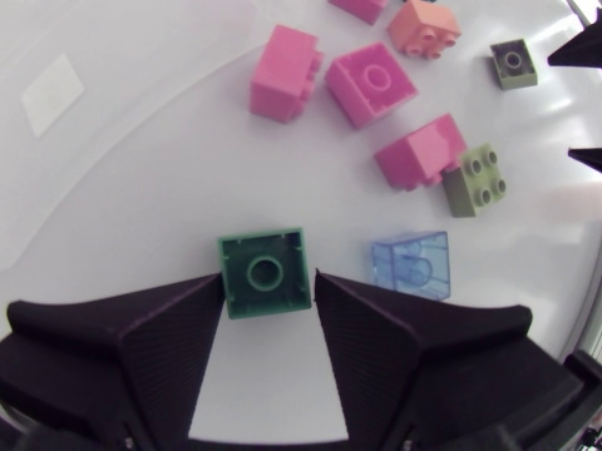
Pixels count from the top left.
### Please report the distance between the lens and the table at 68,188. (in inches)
Approx. 4.2 inches.

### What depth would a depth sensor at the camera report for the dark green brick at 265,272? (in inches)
Approx. 4.1 inches.

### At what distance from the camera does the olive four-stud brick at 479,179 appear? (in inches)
Approx. 5.0 inches.

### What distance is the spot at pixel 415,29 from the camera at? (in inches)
Approx. 4.5 inches.

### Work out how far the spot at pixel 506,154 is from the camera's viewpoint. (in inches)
Approx. 6.1 inches.

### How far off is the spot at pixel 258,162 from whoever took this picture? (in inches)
Approx. 4.9 inches.

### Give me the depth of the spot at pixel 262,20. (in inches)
Approx. 4.9 inches.

